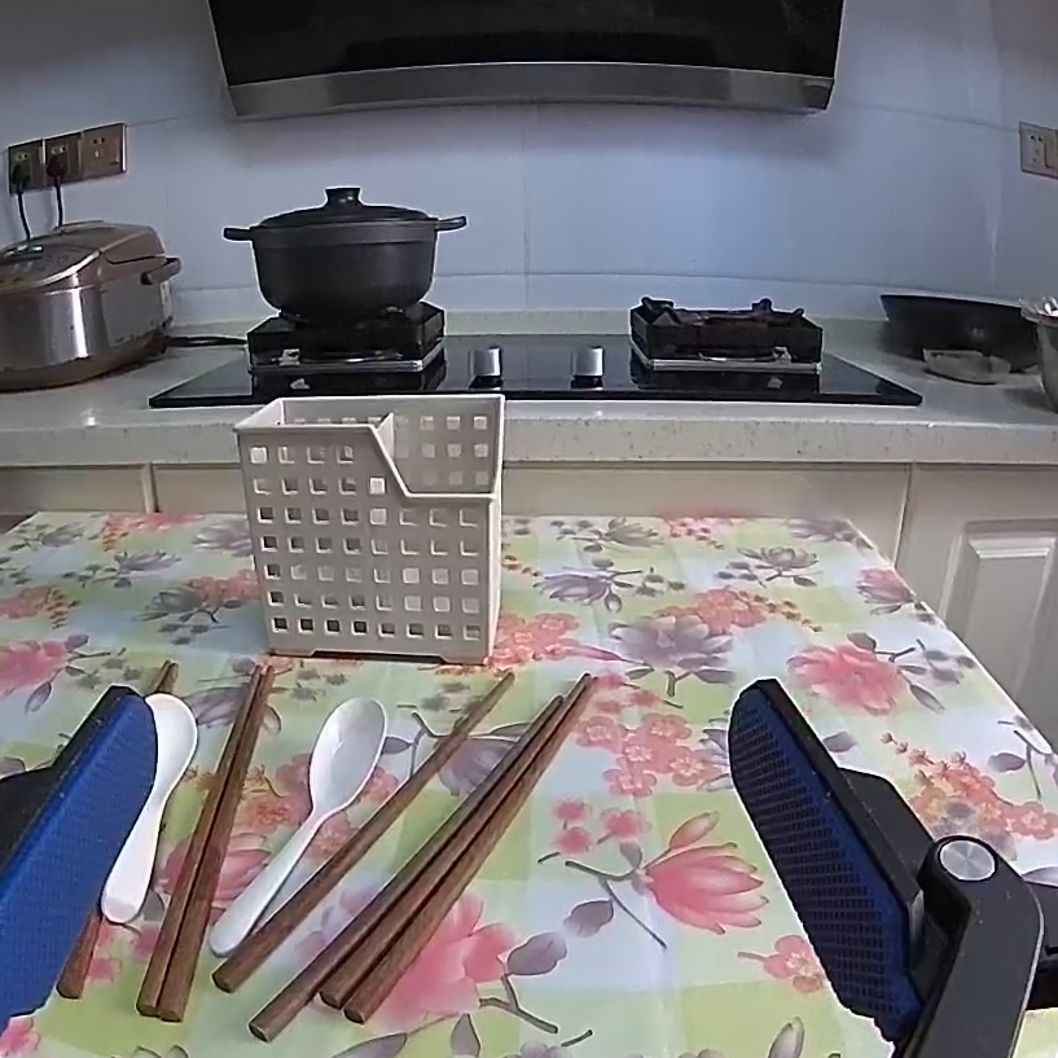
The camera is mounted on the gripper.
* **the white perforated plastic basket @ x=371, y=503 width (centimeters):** 14.6
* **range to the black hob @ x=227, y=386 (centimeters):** 86.6
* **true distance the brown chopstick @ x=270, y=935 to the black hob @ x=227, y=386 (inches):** 27.0
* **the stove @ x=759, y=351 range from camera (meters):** 0.860
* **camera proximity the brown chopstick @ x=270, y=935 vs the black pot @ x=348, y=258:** brown chopstick
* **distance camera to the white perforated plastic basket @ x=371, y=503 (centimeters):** 44.8
